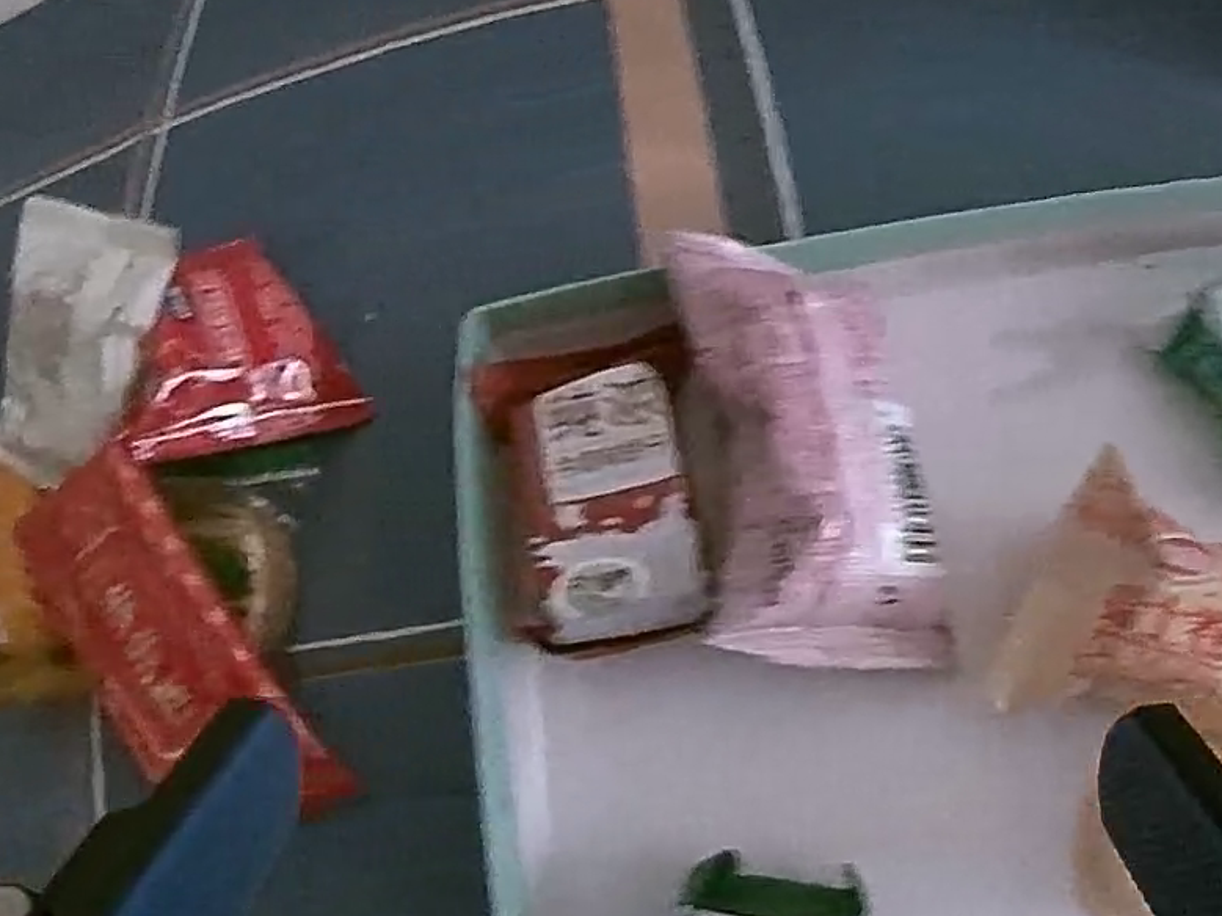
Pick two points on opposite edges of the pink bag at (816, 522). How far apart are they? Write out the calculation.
Actual size ~ 9.4 cm
Edges: (787, 266), (833, 669)
Size in pixels = sqrt((833 - 787)**2 + (669 - 266)**2) = 406 px
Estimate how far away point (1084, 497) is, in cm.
20.8
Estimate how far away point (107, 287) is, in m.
0.237
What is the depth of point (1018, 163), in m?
0.277
